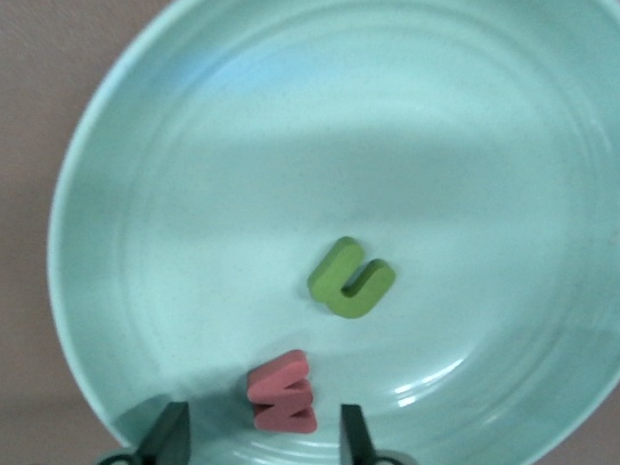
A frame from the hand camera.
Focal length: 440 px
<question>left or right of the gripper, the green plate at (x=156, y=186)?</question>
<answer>left</answer>
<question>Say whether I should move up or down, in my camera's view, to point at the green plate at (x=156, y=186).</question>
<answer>up</answer>
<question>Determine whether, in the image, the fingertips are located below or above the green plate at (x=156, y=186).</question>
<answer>below</answer>
